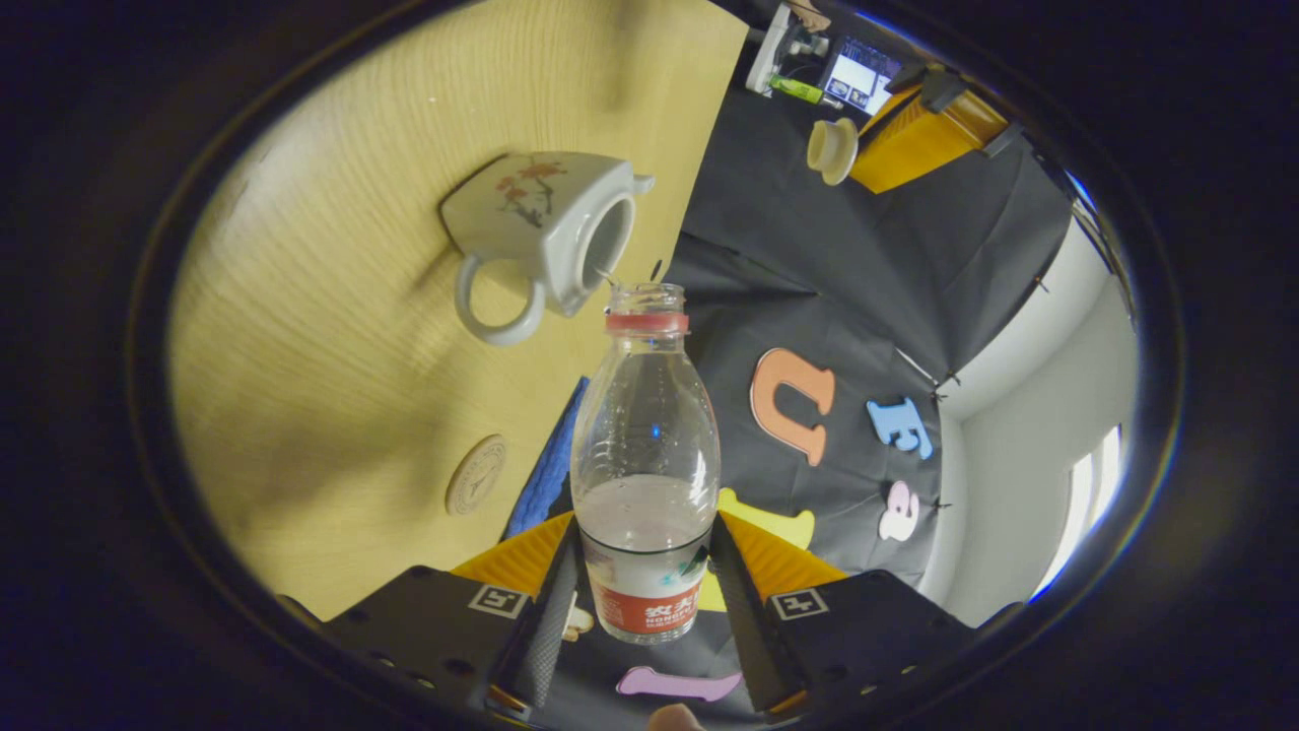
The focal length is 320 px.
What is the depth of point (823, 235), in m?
0.82
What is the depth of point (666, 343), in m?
0.12
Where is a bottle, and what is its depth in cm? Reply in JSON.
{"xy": [646, 455], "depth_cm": 11.1}
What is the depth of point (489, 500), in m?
0.45
